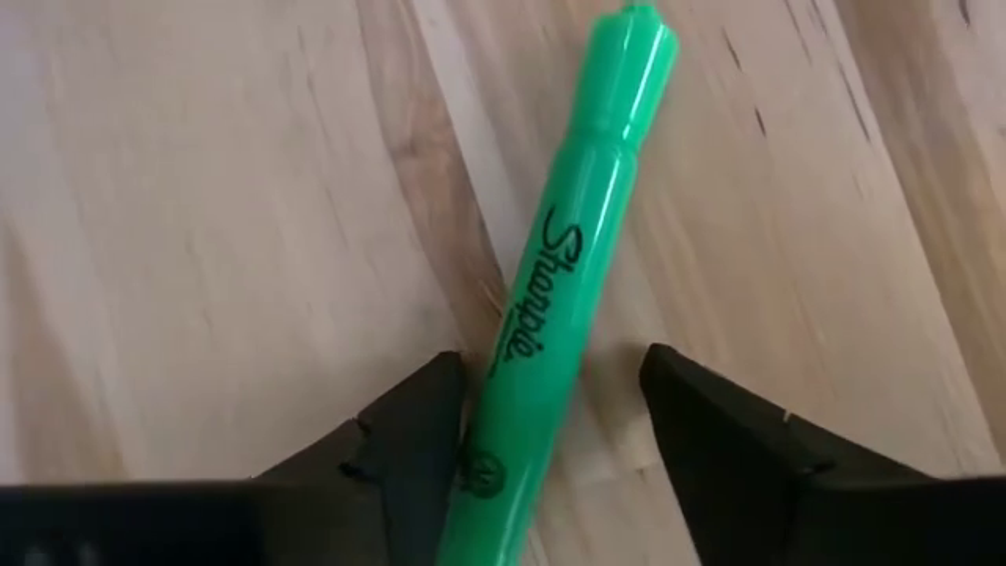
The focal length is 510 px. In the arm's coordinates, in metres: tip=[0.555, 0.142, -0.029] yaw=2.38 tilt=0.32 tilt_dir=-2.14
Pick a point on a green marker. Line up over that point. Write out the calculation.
Green marker: at (519, 417)
Going straight down, the gripper lands at: (553, 372)
Error right in the picture ≈ -0.006 m
Error up in the picture ≈ -0.005 m
Picture right, in the arm's axes = (cos(yaw), sin(yaw)) = (cos(2.38), sin(2.38)) = (-0.724, 0.690)
Picture up, in the arm's axes = (-sin(yaw), cos(yaw)) = (-0.690, -0.724)
Move = error right × picture right + error up × picture up = -0.006 × (-0.724, 0.690) + (-0.005) × (-0.690, -0.724) = (0.008, -0.001) m
Target = tip + move = (0.555, 0.142) + (0.008, -0.001) = (0.563, 0.141) m
Length of the move = √(0.008² + (-0.001)²) = 0.008 m
Lined up already (within 0.02 m)? 0.008 < 0.02, so yes
